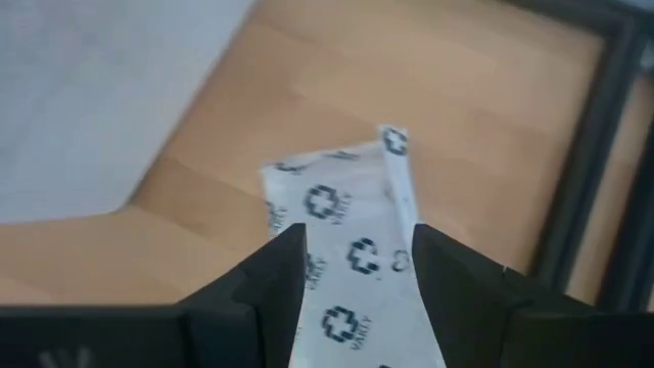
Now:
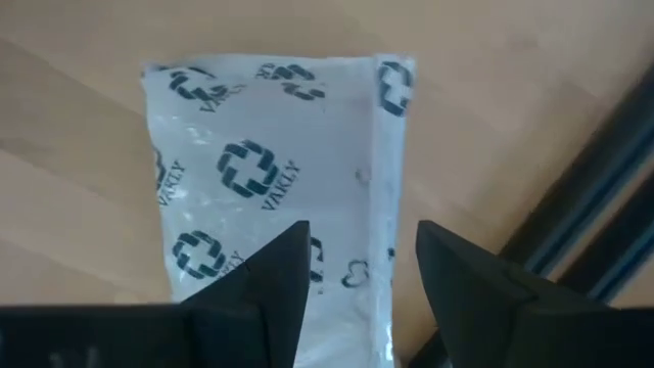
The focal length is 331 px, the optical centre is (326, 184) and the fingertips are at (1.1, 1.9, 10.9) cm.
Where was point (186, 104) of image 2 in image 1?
[286, 175]
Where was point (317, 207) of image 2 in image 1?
[366, 218]
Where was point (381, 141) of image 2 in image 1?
[395, 171]
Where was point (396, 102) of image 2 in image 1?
[398, 148]
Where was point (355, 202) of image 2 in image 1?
[388, 211]
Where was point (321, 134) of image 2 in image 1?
[361, 175]
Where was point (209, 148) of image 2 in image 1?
[299, 194]
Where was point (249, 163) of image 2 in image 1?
[322, 198]
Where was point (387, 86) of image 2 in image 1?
[390, 141]
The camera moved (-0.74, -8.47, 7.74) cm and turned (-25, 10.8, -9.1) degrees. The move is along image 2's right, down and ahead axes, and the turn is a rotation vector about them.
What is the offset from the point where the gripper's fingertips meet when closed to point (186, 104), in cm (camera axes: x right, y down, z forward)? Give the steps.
Match in image 1: (286, 175)
Lens distortion: small
Corrected for the turn = (286, 175) rotated by (25, -10.8, 9.1) degrees = (226, 1)
Parallax in y = 1 − 104 = -103 px
Pixels from centre = 1 − 184 = -183 px
Depth = (focal length × move down − pixels from centre × move ahead) / parallax = (331 × (-8.47) − (-183) × 7.74) / (-103) = (-2803.57 − (-1416.42)) / (-103) = -1387.15 / (-103) = 13.5 cm
Right of the camera = (x − centre x) × depth / focal length = (186 − 326) × 13.5 / 331 = -5.7 cm
Down from the camera = (y − centre y) × depth / focal length = (104 − 184) × 13.5 / 331 = -3.3 cm
From the fingertips = (right, down, depth) − fingertips = (-5.7, -3.3, 13.5) − (1.1, 1.9, 10.9) = (-6.8, -5.2, 2.6) cm
Would the fingertips close on that exact spot? no
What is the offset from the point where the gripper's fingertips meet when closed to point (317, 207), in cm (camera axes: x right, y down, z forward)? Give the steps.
Match in image 1: (366, 218)
Lens distortion: small
Corrected for the turn = (366, 218) rotated by (25, -10.8, 9.1) degrees = (309, 71)
Parallax in y = 71 − 207 = -136 px
Pixels from centre = 71 − 184 = -113 px
Depth = (focal length × move down − pixels from centre × move ahead) / parallax = (331 × (-8.47) − (-113) × 7.74) / (-136) = (-2803.57 − (-874.62)) / (-136) = -1928.95 / (-136) = 14.2 cm
Right of the camera = (x − centre x) × depth / focal length = (317 − 326) × 14.2 / 331 = -0.4 cm
Down from the camera = (y − centre y) × depth / focal length = (207 − 184) × 14.2 / 331 = 1.0 cm
From the fingertips = (right, down, depth) − fingertips = (-0.4, 1.0, 14.2) − (1.1, 1.9, 10.9) = (-1.5, -0.9, 3.3) cm
Would the fingertips close on that exact spot? no
